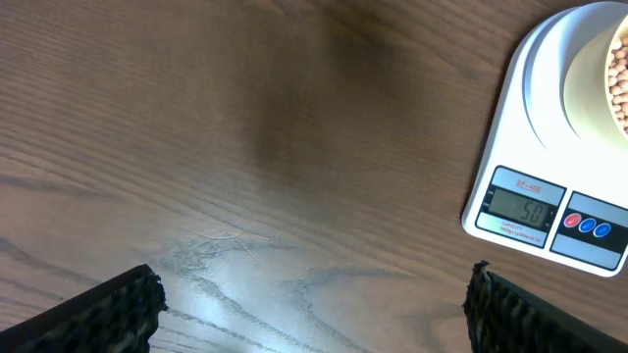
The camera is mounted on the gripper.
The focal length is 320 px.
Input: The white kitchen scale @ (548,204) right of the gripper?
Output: Yes.
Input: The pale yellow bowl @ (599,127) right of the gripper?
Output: Yes.
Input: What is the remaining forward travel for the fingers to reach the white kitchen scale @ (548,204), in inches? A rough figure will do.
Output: 6 inches.
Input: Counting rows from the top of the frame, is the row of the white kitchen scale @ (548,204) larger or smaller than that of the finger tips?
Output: Smaller.
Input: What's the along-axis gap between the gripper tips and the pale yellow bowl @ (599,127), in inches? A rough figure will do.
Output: 6 inches.
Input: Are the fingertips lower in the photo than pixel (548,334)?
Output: No.
